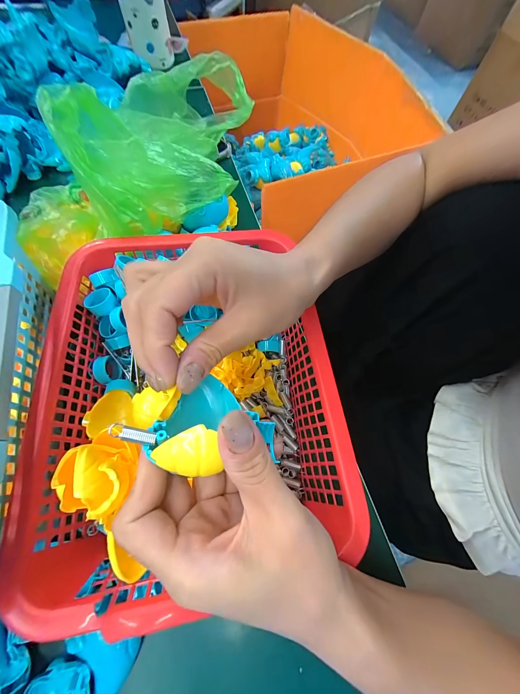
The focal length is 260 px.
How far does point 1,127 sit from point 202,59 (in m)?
0.27

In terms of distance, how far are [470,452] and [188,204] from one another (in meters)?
0.41

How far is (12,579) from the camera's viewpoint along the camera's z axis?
0.479ft

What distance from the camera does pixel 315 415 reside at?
21.8 centimetres

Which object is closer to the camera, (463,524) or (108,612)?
(108,612)

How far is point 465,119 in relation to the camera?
1312mm

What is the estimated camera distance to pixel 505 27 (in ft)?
3.45

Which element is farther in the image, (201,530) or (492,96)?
(492,96)

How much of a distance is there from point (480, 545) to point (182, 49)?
37.53 inches

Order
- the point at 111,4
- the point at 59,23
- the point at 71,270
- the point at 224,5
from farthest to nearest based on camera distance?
the point at 224,5 → the point at 111,4 → the point at 59,23 → the point at 71,270

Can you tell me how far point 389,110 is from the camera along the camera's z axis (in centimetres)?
78.5

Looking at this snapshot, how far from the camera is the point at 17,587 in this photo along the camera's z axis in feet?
0.47

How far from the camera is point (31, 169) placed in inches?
14.13

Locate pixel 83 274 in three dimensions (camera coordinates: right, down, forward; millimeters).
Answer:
(-163, -67, 245)

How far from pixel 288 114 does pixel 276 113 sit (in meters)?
0.06

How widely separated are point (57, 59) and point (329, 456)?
2.134ft

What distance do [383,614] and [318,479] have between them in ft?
0.27

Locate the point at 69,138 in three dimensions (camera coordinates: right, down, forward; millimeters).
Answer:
(-147, -161, 204)

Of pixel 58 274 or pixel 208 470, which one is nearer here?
pixel 208 470

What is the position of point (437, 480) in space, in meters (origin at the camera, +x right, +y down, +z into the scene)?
(0.206, 0.155, 0.306)

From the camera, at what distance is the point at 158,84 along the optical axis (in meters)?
0.28

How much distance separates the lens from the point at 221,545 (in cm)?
11.5

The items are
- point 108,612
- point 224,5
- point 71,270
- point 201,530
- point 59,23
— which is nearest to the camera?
point 201,530
